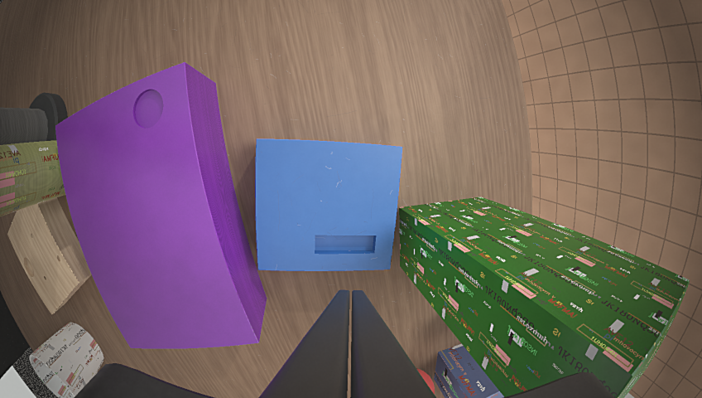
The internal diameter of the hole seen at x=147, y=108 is 1.0 inches.
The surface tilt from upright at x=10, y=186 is 0°.
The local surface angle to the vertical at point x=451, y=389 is 0°.
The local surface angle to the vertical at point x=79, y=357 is 4°.
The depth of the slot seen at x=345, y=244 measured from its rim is 0.3 inches.
